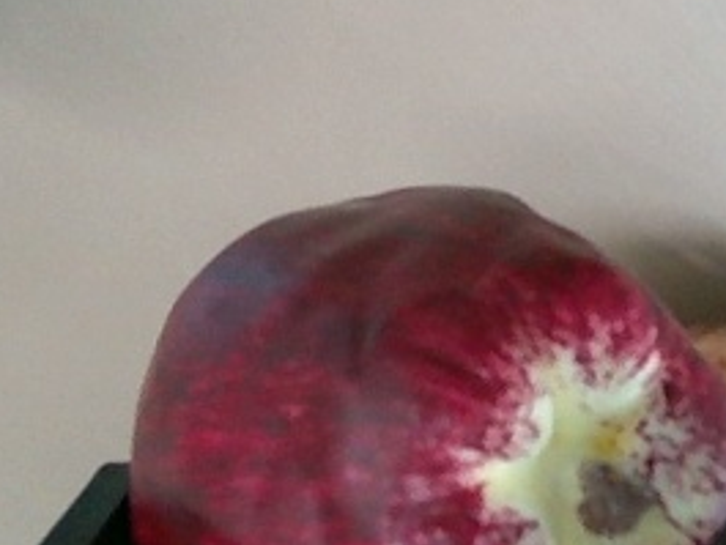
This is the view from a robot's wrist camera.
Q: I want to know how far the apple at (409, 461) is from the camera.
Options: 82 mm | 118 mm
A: 118 mm
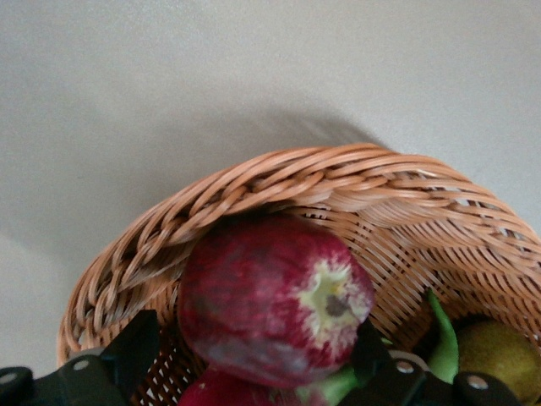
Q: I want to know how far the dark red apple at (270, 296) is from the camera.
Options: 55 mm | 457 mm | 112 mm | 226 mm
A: 112 mm
